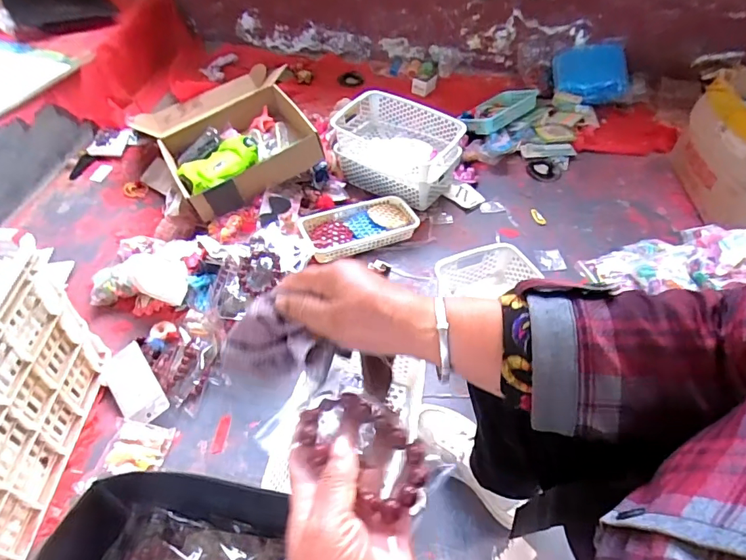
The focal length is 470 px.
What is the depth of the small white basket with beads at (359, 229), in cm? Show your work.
Endpoints: (307, 242), (415, 213)
True size ≈ 26.4 cm
Apparent size = √((415 - 307)² + (242 - 213)²) = 112 px
Distance from the camera = focal length · true size / apparent size = 470 · 26.4 / 112 = 110.8 cm
